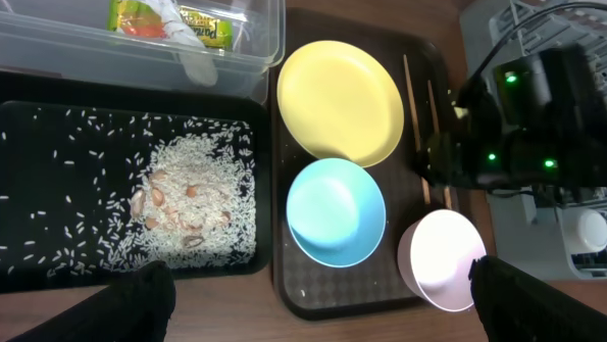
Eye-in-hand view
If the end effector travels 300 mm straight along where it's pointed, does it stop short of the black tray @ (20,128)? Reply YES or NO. NO
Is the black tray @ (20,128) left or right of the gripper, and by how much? 284 mm left
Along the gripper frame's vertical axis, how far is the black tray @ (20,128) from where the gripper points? 39 mm down
